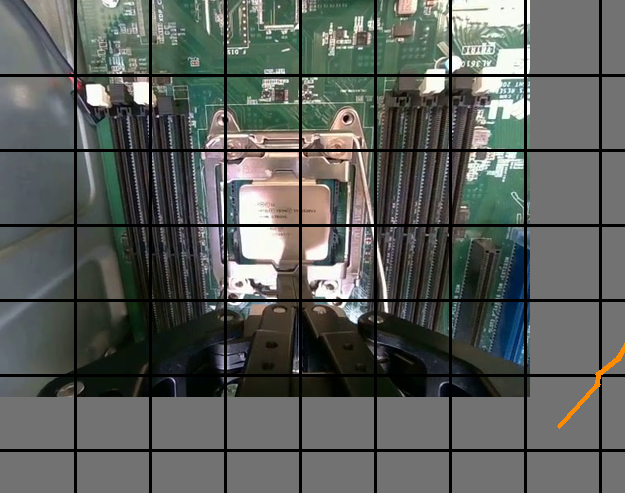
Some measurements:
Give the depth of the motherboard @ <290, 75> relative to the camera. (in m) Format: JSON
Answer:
{"answer_m": 0.143}
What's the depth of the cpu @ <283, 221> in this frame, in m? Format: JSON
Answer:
{"answer_m": 0.155}
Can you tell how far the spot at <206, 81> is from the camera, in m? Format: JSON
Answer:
{"answer_m": 0.147}
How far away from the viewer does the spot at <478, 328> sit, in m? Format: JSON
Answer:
{"answer_m": 0.163}
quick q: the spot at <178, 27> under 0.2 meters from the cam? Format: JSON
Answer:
{"answer": true}
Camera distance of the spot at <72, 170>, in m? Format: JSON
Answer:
{"answer_m": 0.146}
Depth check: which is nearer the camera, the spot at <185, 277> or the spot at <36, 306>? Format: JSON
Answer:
{"answer": "spot at <36, 306>"}
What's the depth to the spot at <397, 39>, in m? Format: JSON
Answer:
{"answer_m": 0.134}
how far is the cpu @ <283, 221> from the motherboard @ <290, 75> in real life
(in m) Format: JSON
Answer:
{"answer_m": 0.067}
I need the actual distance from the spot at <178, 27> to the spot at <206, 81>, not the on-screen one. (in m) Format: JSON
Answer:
{"answer_m": 0.025}
